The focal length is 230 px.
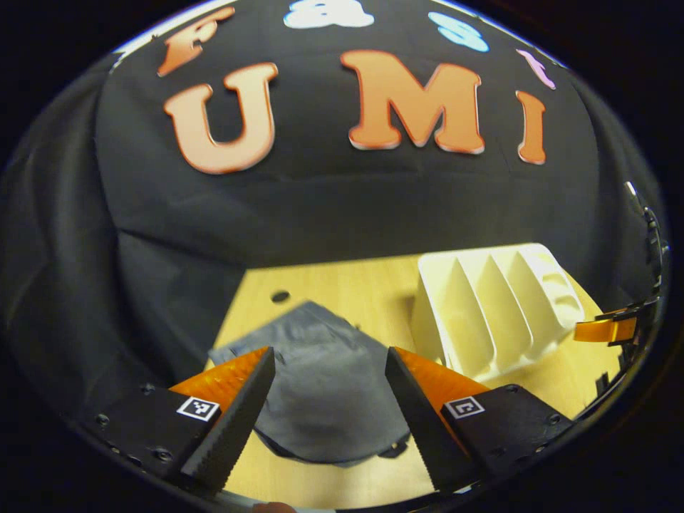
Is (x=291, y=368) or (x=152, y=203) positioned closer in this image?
(x=291, y=368)

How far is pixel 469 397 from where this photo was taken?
0.070 meters

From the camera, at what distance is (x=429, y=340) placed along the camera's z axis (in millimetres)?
351

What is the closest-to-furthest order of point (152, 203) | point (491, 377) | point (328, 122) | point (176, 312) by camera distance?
point (491, 377)
point (328, 122)
point (152, 203)
point (176, 312)

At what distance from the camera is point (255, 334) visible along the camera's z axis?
44.6cm

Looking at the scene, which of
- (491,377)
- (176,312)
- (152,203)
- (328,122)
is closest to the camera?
(491,377)

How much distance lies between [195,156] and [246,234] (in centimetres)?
30.5

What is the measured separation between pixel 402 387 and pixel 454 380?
32 mm

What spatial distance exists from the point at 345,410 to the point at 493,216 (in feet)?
2.430

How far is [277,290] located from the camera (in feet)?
2.111

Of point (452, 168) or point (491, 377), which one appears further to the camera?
point (452, 168)

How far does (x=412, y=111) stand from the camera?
422mm

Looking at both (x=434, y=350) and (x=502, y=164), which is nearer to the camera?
(x=434, y=350)

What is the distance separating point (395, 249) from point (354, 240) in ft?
0.440

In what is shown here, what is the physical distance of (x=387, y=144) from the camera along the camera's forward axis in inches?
18.82

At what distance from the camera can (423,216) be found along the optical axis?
62.0 cm

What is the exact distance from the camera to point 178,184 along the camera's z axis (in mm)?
504

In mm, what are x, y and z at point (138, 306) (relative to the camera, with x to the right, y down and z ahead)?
(-738, 206, 563)

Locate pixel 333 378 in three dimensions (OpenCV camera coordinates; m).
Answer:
(-0.010, 0.240, 0.343)

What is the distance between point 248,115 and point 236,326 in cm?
61.6

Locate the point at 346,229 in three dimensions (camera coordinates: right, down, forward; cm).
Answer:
(1.4, -8.8, 63.6)

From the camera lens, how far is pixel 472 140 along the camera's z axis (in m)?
0.470

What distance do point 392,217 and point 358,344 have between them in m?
0.394
